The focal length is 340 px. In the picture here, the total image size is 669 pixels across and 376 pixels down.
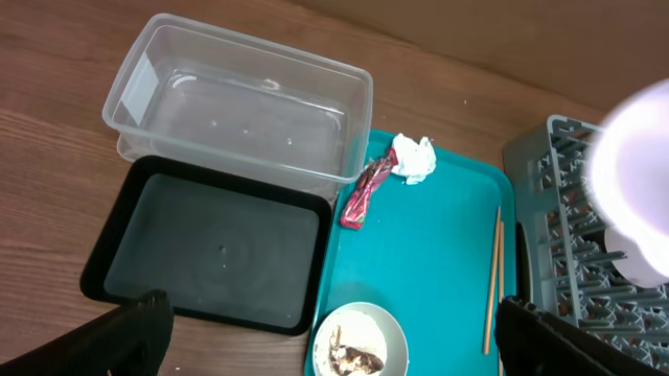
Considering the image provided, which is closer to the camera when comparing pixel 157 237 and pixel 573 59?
pixel 157 237

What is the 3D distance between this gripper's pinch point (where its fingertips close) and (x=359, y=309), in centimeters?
37.2

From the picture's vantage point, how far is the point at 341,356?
41.9 cm

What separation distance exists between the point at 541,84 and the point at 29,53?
3.014 feet

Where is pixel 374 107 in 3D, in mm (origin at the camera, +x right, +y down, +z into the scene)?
(70, -146, 607)

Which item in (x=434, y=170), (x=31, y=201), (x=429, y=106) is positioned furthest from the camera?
(x=429, y=106)

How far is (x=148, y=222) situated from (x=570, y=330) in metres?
0.478

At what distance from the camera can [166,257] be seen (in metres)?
0.437

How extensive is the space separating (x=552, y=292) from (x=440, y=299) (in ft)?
0.512

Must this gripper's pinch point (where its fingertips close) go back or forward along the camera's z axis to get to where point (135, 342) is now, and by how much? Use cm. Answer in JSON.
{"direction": "back", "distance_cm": 1.7}

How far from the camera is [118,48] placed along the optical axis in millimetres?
528

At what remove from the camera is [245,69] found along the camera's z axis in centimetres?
52.7

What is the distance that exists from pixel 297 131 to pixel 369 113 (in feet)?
0.440

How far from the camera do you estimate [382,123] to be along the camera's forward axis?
1.962ft

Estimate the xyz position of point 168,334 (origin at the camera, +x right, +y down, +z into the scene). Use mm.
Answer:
(-47, 41, 95)

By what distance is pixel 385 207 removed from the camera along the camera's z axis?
538mm

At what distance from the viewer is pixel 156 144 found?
41.3cm

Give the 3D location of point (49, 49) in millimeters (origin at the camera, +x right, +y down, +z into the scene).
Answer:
(-426, -208, 502)

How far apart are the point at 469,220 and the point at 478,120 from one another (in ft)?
0.701

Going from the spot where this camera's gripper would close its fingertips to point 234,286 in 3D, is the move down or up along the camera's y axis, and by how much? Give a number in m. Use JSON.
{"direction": "down", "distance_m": 0.095}

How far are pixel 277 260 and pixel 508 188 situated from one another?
41.6 cm

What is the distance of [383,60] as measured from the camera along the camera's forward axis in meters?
0.654

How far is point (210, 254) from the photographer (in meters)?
0.451

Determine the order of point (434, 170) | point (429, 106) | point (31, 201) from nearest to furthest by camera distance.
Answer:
point (31, 201) < point (434, 170) < point (429, 106)

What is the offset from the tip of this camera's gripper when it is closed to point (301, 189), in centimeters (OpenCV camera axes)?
(-4.6, -3.3, 37.8)

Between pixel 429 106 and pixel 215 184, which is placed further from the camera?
pixel 429 106

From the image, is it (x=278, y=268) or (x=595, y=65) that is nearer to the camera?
(x=278, y=268)
